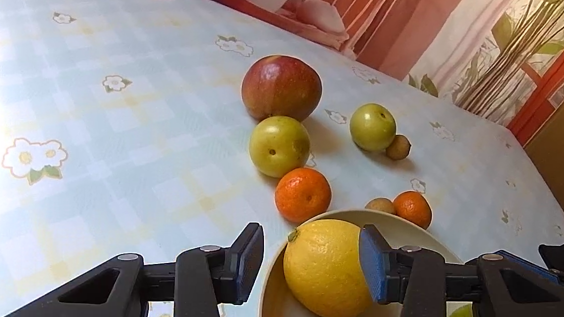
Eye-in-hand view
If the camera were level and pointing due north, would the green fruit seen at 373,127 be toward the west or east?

east

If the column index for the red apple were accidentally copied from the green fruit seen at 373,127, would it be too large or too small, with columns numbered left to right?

too large

